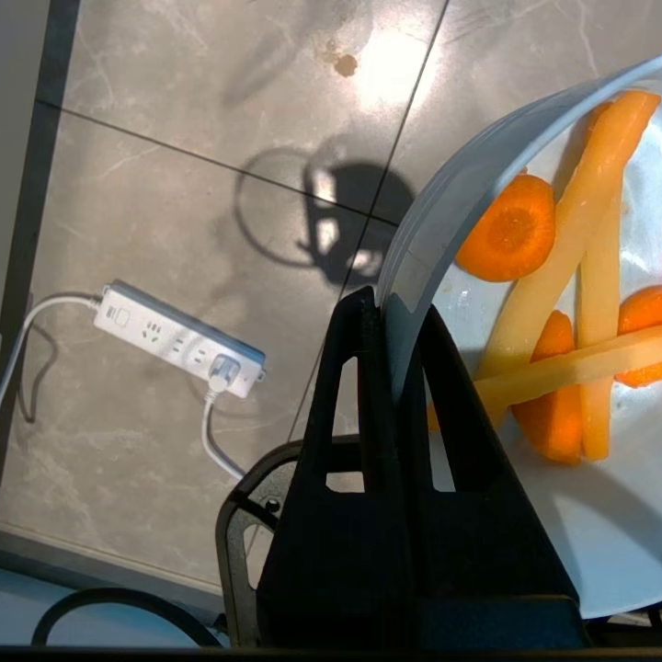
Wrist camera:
Let me know the length of the white power strip.
about 214 mm
Judging by the image, how wide do you think the white power strip is?
about 64 mm
the depth at the white power strip?
about 739 mm
